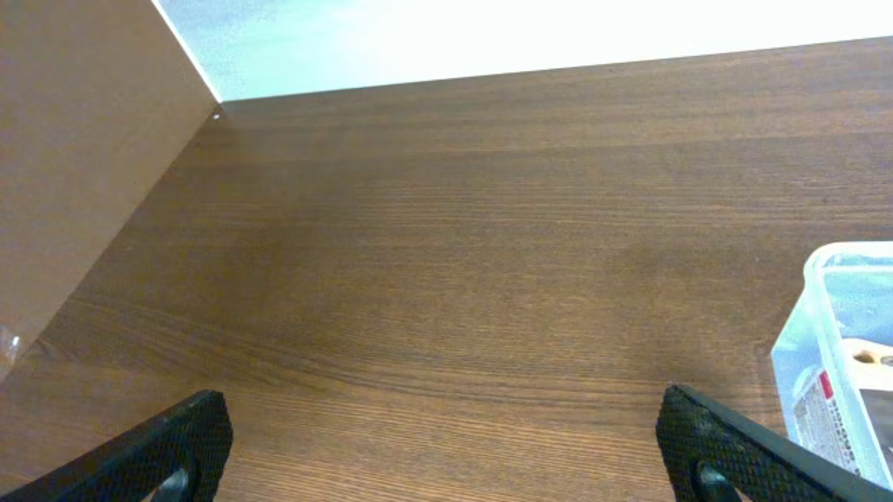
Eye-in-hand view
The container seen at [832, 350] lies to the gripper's right.
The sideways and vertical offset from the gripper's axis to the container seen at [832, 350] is 17.1 centimeters to the right and 5.5 centimeters down.
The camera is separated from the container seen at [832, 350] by 19.9 centimeters.
